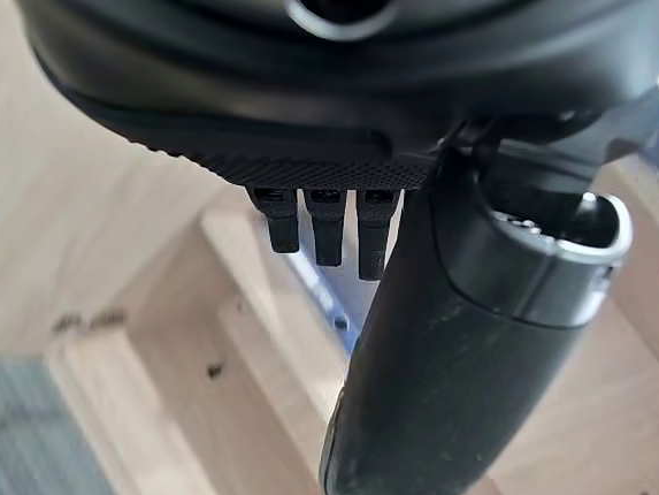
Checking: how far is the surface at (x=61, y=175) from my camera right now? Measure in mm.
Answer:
346
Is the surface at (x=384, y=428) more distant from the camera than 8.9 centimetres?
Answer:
No
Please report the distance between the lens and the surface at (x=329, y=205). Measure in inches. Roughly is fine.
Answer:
6
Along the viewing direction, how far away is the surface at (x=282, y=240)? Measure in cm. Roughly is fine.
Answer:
18
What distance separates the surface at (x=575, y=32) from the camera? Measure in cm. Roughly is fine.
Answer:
4
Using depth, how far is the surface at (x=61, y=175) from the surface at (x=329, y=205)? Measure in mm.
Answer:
317
